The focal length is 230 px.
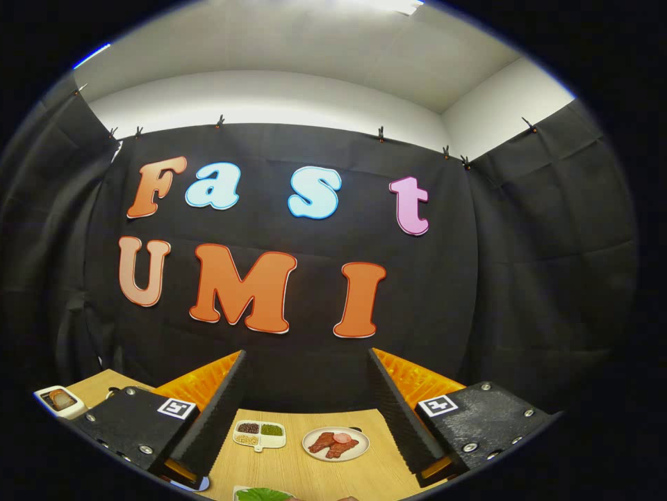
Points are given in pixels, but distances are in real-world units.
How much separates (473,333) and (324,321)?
686mm

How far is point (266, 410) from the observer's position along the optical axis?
0.64m

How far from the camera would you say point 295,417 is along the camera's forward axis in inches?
24.14

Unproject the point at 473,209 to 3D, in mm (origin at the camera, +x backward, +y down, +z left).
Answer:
(-1001, -248, -725)

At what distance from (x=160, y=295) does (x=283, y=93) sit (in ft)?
7.82

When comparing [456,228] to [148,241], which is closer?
[148,241]

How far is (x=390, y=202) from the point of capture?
0.92m

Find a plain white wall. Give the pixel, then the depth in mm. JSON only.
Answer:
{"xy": [275, 101], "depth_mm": 1756}

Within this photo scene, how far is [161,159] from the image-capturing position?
0.84 metres

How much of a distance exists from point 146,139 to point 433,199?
65.64 inches

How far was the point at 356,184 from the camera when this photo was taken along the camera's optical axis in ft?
3.02

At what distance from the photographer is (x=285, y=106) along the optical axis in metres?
1.76

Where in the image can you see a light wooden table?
[309, 470]

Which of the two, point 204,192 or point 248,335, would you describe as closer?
point 248,335

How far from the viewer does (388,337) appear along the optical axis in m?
0.78

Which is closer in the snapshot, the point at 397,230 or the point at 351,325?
the point at 351,325

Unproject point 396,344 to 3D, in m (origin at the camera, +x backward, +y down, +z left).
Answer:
(-0.776, 0.404, -0.247)

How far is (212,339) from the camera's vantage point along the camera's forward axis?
68.3 cm

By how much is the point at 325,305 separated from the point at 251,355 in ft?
1.12
